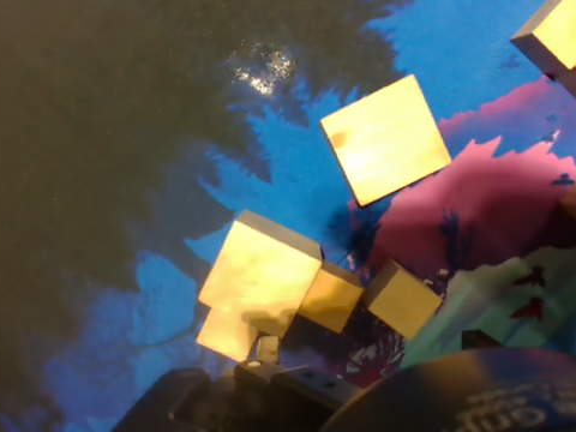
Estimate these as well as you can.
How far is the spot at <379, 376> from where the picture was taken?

approx. 339 mm

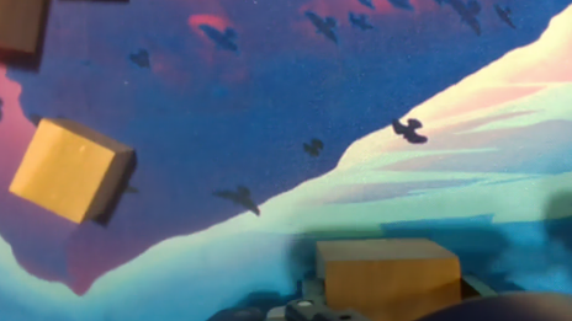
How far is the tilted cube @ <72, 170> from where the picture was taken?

approx. 210 mm

